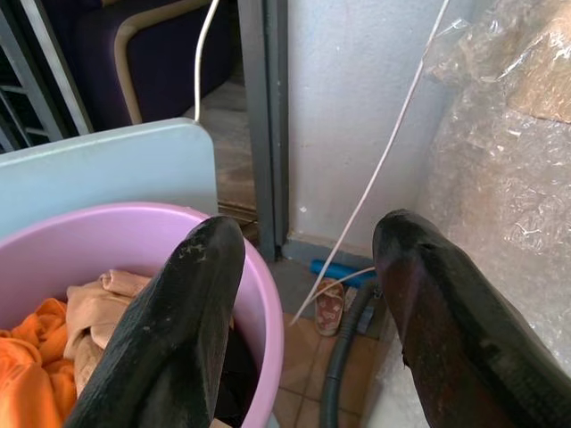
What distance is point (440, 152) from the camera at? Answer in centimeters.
Relative to the camera, point (440, 152) sits at a depth of 22.5 cm.
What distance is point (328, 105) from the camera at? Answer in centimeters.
Relative to the camera, point (328, 105) sits at a depth of 79.0 cm.
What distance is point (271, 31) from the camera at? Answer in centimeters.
Relative to the camera, point (271, 31) sits at a depth of 70.0 cm.
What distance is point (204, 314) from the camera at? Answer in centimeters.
Relative to the camera, point (204, 314) sits at a depth of 6.3 cm.
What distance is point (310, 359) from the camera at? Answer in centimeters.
Relative to the camera, point (310, 359) sits at a depth of 86.6 cm.
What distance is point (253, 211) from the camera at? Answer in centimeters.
Relative to the camera, point (253, 211) sits at a depth of 112.0 cm.
